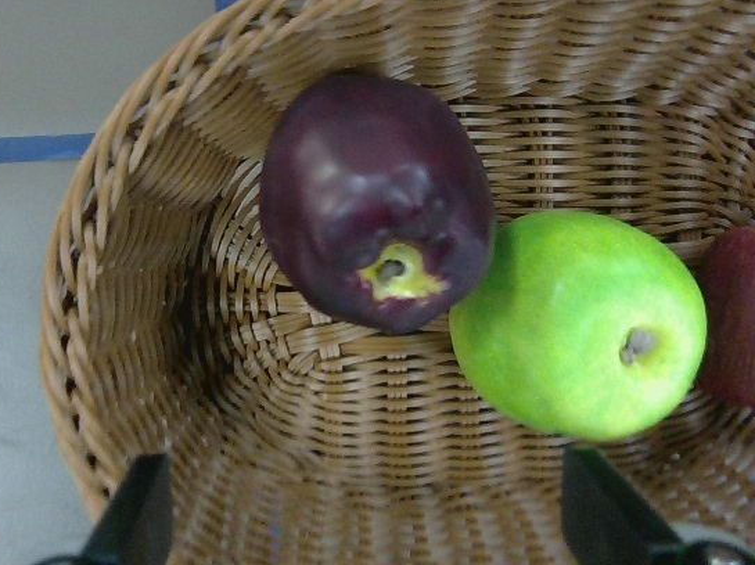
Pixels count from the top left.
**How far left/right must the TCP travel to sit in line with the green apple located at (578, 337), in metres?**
0.070 metres to the right

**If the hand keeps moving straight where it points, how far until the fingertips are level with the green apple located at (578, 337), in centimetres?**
about 4.3 centimetres

